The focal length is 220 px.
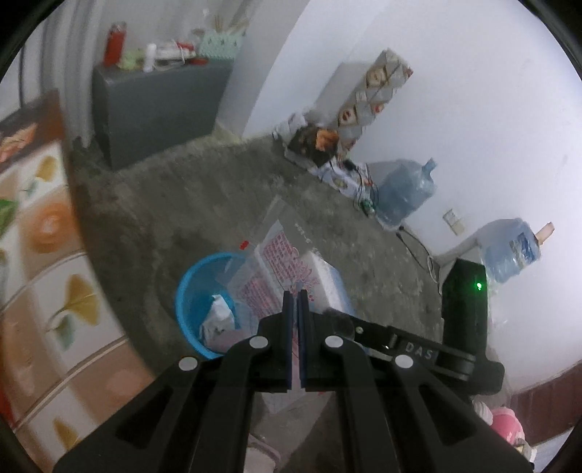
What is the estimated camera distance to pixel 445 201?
1.126 metres

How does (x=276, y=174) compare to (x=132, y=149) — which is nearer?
(x=132, y=149)

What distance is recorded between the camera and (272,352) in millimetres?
78

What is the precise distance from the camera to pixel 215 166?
899mm

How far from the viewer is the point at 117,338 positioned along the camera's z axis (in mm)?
137

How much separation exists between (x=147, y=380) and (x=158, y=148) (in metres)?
0.936

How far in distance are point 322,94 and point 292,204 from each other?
0.850m

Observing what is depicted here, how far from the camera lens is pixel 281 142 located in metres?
1.220

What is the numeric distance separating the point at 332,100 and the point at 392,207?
30.13 inches

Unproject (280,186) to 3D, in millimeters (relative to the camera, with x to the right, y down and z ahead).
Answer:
(-48, -268, 1010)

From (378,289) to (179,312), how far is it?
33.28 inches

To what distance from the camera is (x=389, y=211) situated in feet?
3.949

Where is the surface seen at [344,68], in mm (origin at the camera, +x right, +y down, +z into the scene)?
(325, -1083, 1037)

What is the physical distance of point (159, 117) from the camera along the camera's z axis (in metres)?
0.645

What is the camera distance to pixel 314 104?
127.4cm

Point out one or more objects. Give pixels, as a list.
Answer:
- clear red-printed plastic bag (280, 262)

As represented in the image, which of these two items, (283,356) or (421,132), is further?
(421,132)

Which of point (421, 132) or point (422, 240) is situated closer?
point (421, 132)
